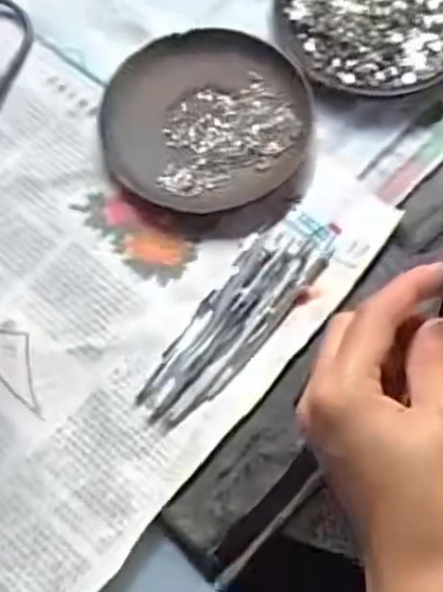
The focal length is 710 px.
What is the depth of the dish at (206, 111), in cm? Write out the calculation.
Edges: (99, 121), (314, 121)
Actual size ≈ 11.4 cm
Size in the image = 314 - 99 = 215 px
Distance from the camera = focal length * actual size / size in the image = 710 * 11.4 / 215 = 37.6 cm
